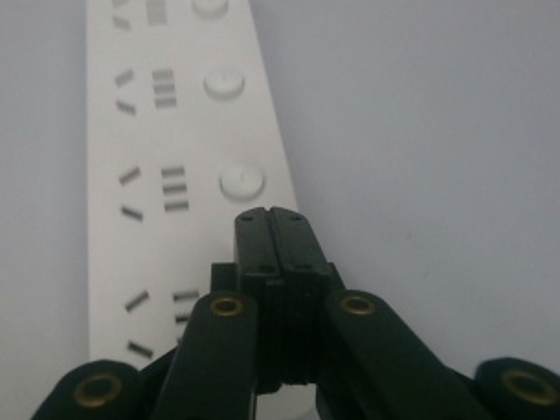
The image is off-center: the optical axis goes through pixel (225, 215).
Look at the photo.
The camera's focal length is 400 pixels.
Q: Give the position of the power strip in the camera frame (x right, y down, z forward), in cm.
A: (-1.2, -1.7, 13.2)
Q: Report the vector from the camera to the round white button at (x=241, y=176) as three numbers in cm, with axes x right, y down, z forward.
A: (0.5, -1.3, 13.0)
